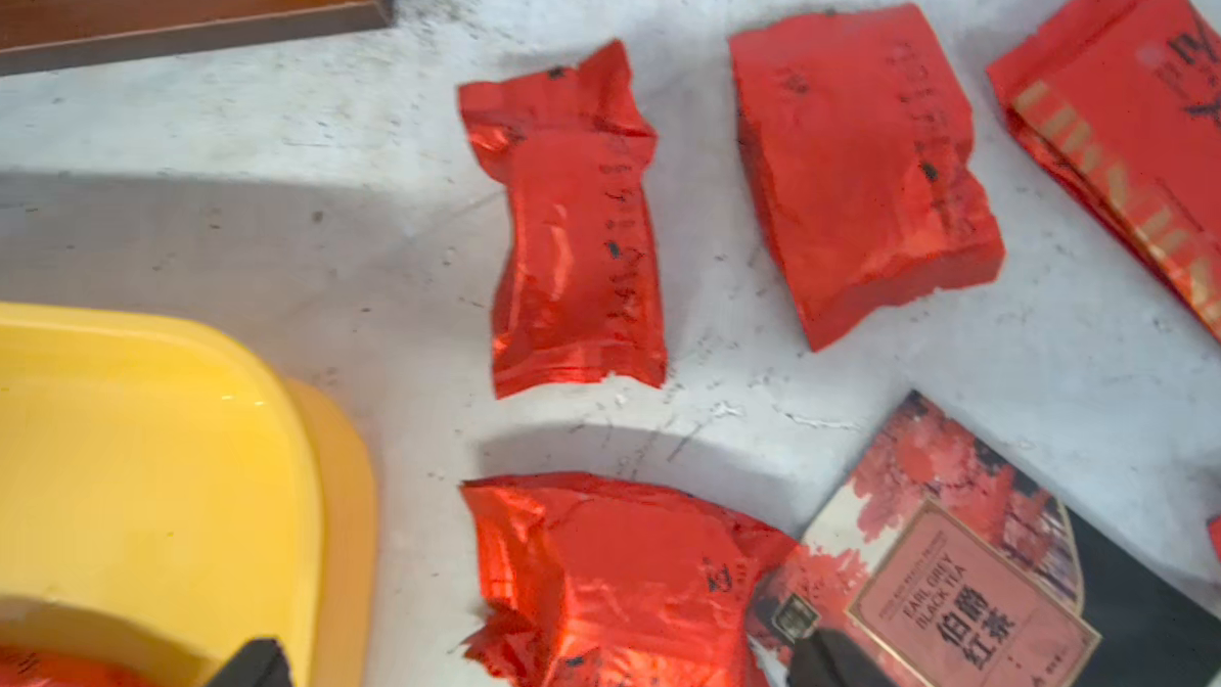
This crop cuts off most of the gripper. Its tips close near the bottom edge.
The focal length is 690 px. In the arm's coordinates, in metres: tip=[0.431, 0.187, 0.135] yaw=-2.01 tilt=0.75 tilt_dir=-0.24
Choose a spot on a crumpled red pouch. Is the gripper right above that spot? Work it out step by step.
Crumpled red pouch: at (621, 615)
Where the gripper would land: (604, 583)
Offset right in the picture ≈ 0.005 m
Offset up in the picture ≈ -0.008 m
Picture right, in the arm's axes = (cos(yaw), sin(yaw)) = (cos(-2.01), sin(-2.01)) = (-0.425, -0.905)
Picture up, in the arm's axes = (-sin(yaw), cos(yaw)) = (0.905, -0.425)
Move = offset right × picture right + offset up × picture up = 0.005 × (-0.425, -0.905) + (-0.008) × (0.905, -0.425) = (-0.009, -0.001) m
Goal = tip + move = (0.431, 0.187) + (-0.009, -0.001) = (0.422, 0.186) m
Length of the move = √((-0.009)² + (-0.001)²) = 0.009 m
Lined up (within 0.02 m)? 0.009 < 0.02, so yes
